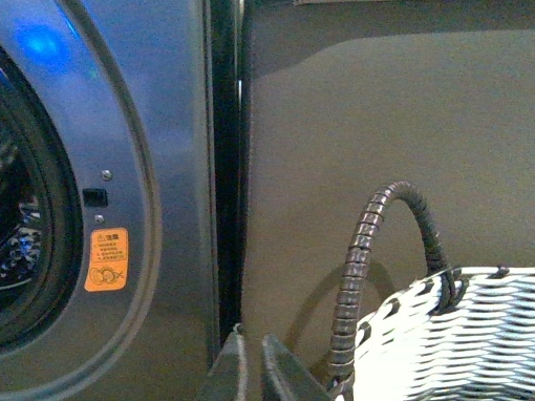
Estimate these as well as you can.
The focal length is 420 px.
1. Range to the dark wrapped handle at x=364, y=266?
Approximately 199 mm.
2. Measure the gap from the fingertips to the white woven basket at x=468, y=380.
Approximately 346 mm.
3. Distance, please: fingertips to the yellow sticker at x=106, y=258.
Approximately 261 mm.
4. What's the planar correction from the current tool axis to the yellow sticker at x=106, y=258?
92 mm left and 109 mm down.
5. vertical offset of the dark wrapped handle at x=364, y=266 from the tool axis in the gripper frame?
37 mm down.
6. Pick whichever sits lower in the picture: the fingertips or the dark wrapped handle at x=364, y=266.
The fingertips.
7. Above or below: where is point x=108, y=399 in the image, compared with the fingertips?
Below.
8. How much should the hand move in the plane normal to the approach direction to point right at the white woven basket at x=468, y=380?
216 mm right and 205 mm down.
